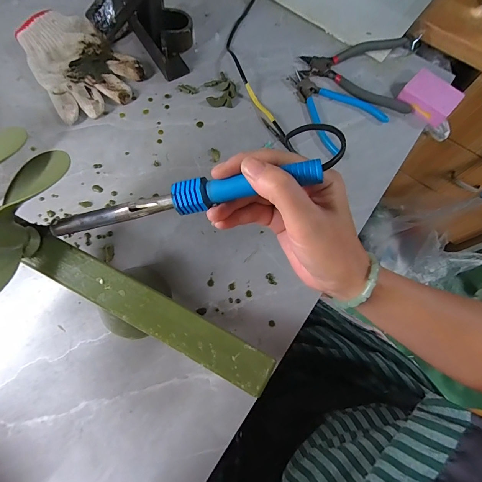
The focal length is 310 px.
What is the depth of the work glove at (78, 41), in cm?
44.0
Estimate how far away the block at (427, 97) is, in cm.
45.2
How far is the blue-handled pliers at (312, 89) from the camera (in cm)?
45.0
